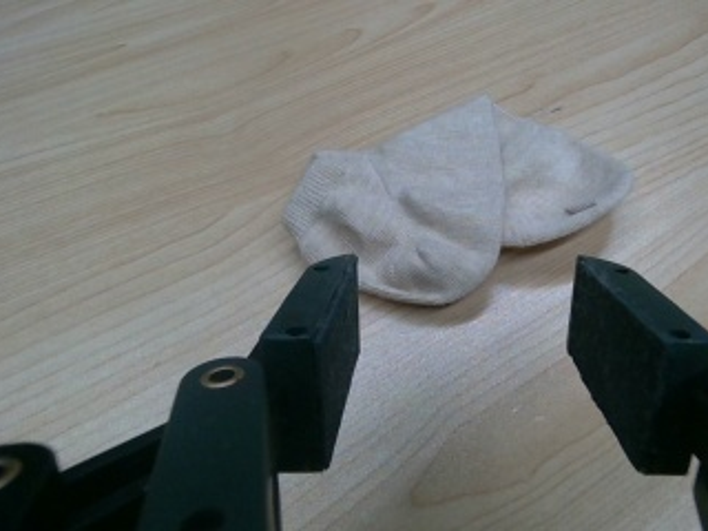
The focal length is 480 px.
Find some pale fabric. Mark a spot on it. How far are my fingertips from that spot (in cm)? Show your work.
Where the fingertips would meet: pixel (461, 297), depth ≈ 11.4 cm
Pale fabric: pixel (481, 182), depth ≈ 17.8 cm
Ahead = object depth - fingertip depth = 17.8 - 11.4 = 6.4 cm
Right of the fingertips ≈ 1.3 cm
Down from the fingertips ≈ -3.8 cm
Straight-line distance = sqrt(ahead^2 + right^2 + down^2) = sqrt(6.4^2 + 1.3^2 + (-3.8)^2) = 7.6 cm
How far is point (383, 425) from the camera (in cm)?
14.4
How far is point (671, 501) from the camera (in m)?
0.13
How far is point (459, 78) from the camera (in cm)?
24.2
